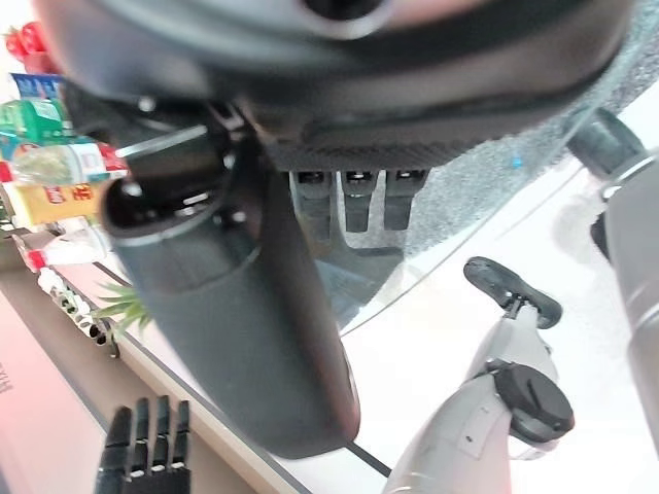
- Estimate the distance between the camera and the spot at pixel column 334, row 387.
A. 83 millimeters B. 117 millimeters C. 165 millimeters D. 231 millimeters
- A
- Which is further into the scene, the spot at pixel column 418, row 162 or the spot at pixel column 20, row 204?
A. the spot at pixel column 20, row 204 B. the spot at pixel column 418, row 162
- A
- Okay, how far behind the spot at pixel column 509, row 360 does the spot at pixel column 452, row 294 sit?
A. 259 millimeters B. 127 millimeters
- A
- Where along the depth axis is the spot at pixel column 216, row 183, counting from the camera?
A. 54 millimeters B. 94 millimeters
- A
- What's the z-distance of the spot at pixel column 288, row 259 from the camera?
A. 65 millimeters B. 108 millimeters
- A
